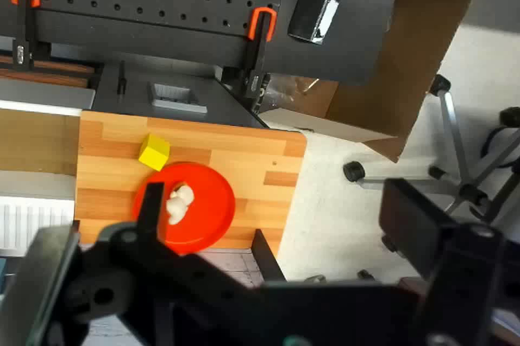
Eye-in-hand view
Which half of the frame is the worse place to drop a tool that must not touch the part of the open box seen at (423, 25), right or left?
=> Right
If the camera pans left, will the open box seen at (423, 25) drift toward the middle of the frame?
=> No
